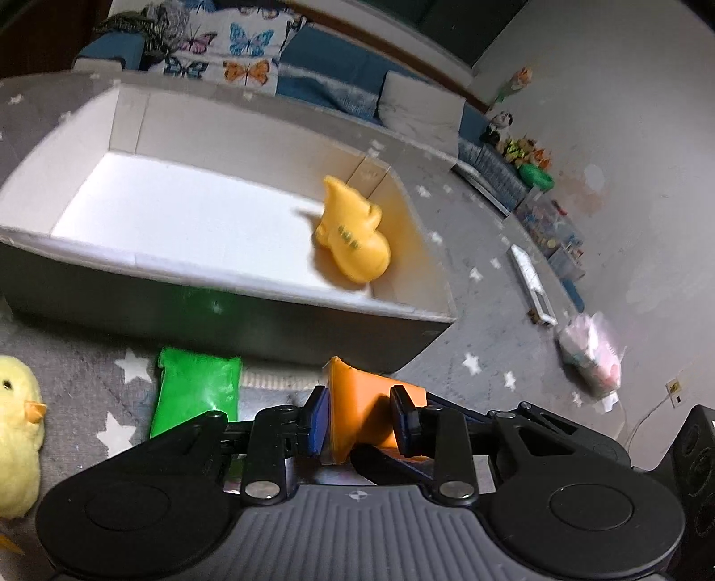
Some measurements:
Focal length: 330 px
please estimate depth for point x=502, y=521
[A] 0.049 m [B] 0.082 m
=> A
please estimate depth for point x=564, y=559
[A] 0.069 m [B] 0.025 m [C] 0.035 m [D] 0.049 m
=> C
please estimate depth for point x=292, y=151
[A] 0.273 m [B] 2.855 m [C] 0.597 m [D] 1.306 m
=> A
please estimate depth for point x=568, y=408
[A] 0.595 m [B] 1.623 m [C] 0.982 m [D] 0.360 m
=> D
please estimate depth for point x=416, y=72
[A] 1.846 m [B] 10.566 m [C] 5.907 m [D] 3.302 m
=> A
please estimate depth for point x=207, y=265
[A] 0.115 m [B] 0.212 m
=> B
